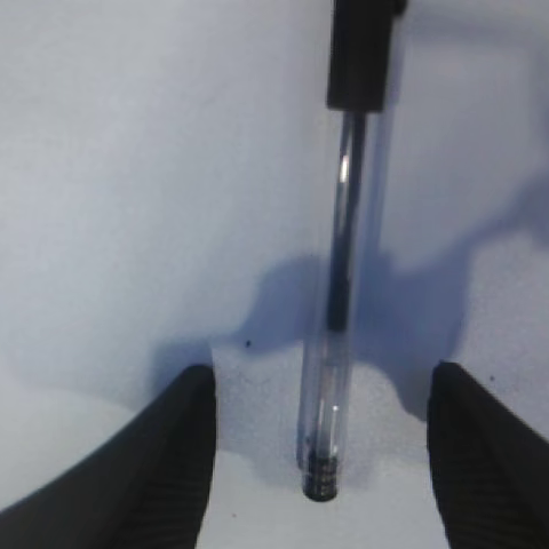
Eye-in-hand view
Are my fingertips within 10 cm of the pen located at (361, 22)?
Yep
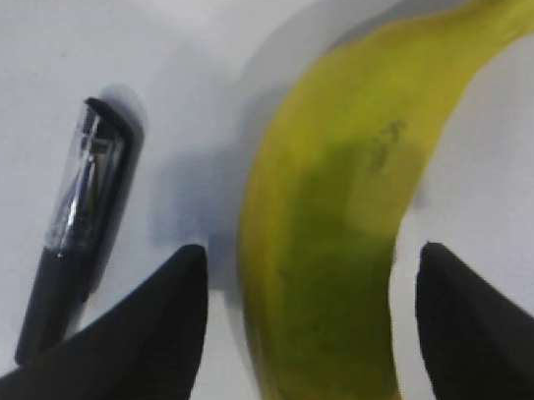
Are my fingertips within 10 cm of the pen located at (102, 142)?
Yep
